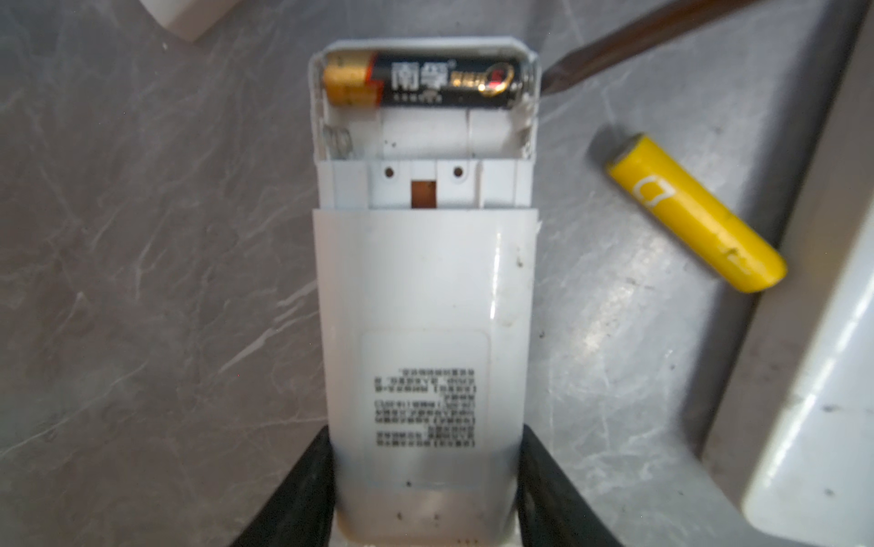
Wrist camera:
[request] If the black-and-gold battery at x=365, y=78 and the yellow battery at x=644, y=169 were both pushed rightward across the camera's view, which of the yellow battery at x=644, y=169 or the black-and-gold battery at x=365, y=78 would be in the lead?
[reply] the yellow battery
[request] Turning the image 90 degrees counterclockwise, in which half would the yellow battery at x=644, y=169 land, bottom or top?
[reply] top
